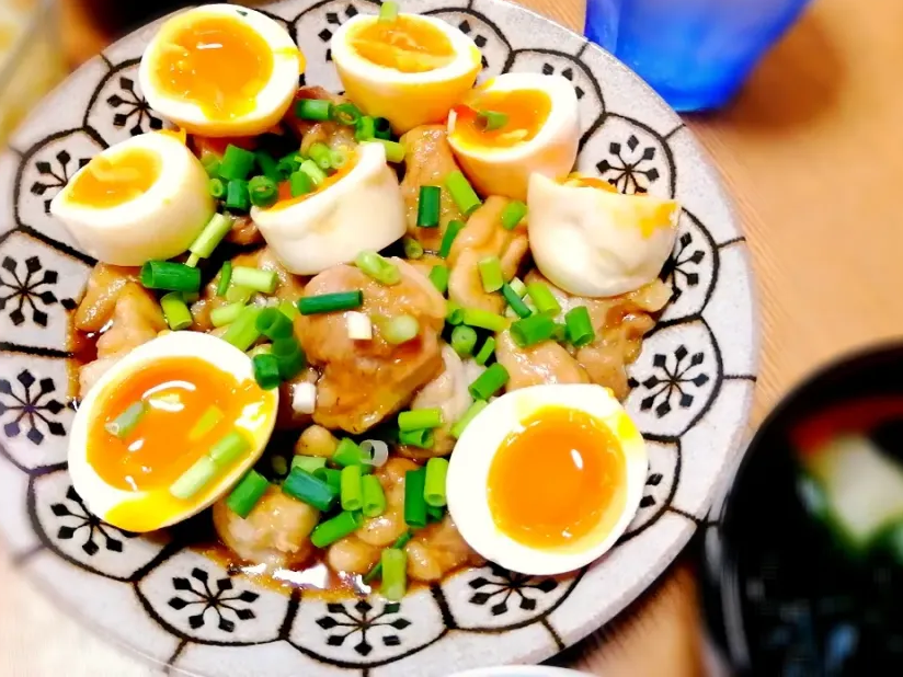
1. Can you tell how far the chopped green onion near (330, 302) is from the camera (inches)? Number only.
11.3
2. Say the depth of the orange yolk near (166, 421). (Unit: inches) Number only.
11.2
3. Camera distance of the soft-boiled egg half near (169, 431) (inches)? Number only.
11.1
